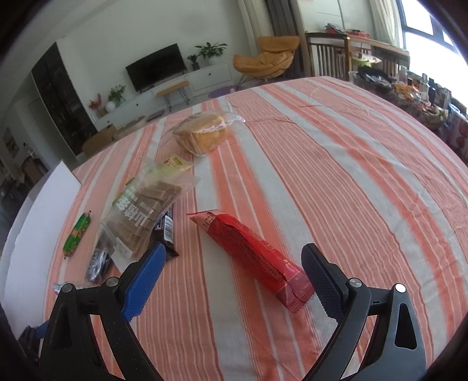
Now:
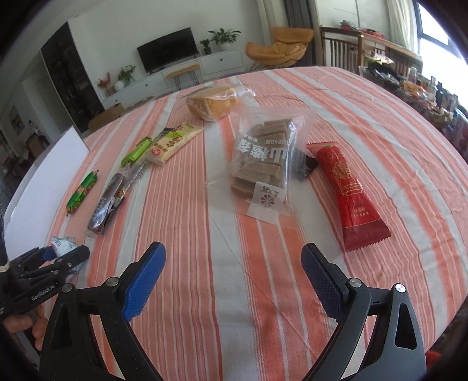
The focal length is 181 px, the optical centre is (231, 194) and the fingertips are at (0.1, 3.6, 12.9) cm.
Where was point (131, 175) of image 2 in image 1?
[122, 221]
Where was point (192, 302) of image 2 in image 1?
[196, 355]
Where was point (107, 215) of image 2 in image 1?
[103, 266]
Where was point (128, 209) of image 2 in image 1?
[123, 260]
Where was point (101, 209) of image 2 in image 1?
[97, 261]
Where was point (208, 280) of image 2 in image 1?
[210, 337]
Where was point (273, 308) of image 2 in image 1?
[274, 360]
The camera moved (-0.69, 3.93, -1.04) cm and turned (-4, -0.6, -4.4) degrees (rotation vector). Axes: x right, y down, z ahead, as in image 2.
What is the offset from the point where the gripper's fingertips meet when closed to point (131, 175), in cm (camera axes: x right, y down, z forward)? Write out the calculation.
In image 1: (122, 221)
Lens distortion: too large to triangulate
Depth by eye ≈ 23.3 cm
Right of the camera ≈ -14.6 cm
Down from the camera ≈ -2.7 cm
Offset = (right, down, depth) - fingertips = (-14.6, -2.7, 23.3) - (0.1, 3.6, 12.9) = (-14.7, -6.3, 10.4) cm
If I closed now, would that point be between the fingertips? no
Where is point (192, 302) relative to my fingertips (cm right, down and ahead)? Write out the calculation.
In image 1: (196, 355)
Lens distortion: too large to triangulate
Depth by eye ≈ 12.3 cm
Right of the camera ≈ -3.1 cm
Down from the camera ≈ 8.6 cm
Offset = (right, down, depth) - fingertips = (-3.1, 8.6, 12.3) - (0.1, 3.6, 12.9) = (-3.2, 5.0, -0.6) cm
If I closed now, would that point be between the fingertips? no
